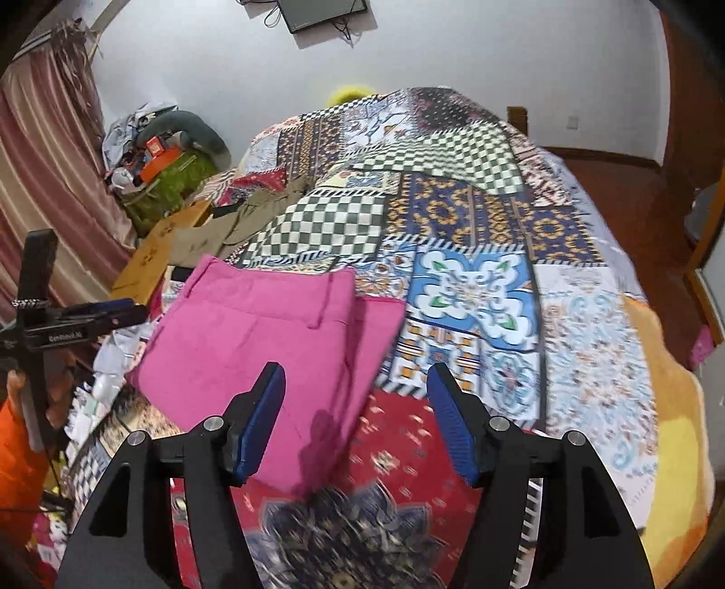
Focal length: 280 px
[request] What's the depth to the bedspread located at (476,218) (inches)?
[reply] 12.7
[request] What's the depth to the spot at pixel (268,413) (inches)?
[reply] 3.6
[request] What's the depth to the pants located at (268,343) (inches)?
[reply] 7.9
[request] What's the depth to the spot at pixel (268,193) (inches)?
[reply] 21.4
